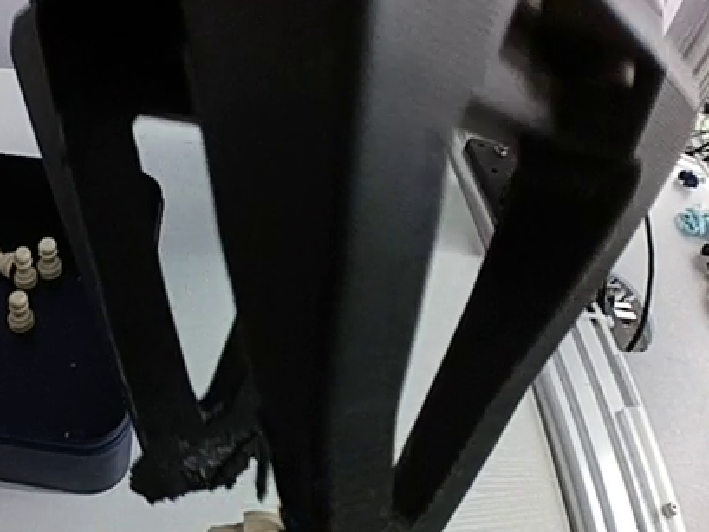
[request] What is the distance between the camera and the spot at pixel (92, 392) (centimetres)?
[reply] 29.3 cm
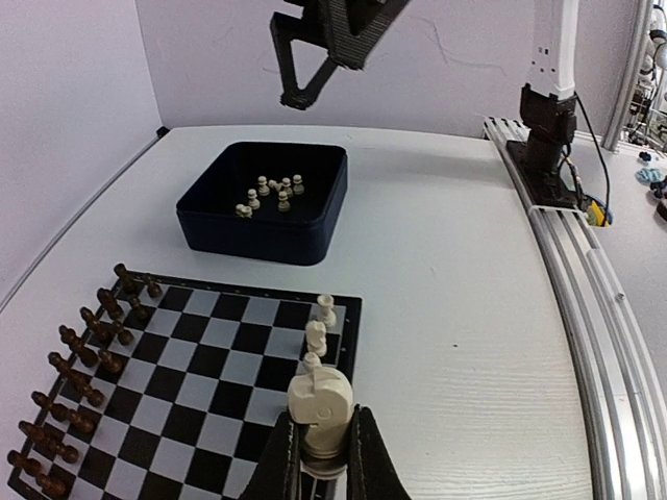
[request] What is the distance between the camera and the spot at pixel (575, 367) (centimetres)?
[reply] 27.3 cm
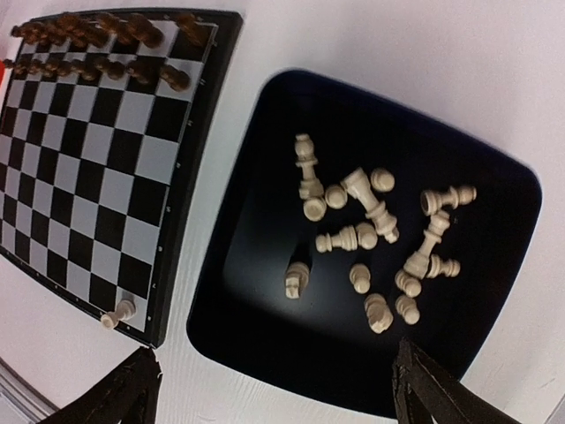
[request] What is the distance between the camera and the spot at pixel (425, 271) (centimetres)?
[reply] 19.2 cm
